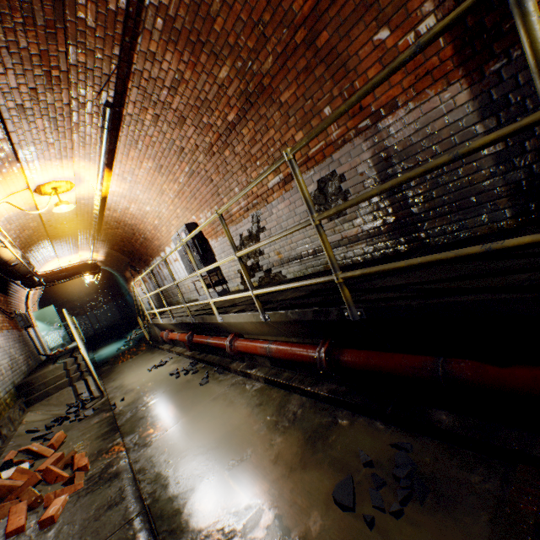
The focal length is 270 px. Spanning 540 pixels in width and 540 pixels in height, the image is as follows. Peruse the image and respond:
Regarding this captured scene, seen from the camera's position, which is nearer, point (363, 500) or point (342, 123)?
point (363, 500)

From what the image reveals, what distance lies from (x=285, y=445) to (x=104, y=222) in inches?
374

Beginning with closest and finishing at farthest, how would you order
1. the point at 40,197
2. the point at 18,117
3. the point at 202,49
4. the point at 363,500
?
the point at 363,500 < the point at 202,49 < the point at 18,117 < the point at 40,197

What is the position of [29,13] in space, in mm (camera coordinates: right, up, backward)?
(-2413, 2574, -2705)

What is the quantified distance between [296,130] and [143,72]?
90.7 inches

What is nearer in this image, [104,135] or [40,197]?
[104,135]

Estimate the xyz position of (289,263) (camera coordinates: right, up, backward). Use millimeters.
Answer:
(337, 108, -4590)

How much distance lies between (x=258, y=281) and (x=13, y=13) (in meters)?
4.56

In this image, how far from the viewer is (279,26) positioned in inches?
111

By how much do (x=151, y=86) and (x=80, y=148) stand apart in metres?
2.35

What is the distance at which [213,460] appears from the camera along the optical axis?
2.57 m

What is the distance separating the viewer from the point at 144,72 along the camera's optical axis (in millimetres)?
3732

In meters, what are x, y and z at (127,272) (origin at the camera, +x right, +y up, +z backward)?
(-7.69, -0.11, -14.61)

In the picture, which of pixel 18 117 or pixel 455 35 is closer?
pixel 455 35

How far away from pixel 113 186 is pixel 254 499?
7.21 metres

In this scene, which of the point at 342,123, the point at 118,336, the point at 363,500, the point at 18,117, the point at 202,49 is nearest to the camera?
the point at 363,500

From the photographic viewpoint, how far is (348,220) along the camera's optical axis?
3412 mm

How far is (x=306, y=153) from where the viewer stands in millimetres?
3471

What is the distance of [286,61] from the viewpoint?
302cm

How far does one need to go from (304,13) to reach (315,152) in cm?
129

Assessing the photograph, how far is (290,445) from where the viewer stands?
235cm

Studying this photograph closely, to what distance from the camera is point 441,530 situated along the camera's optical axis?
53.9 inches

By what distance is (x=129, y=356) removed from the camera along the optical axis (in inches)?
363
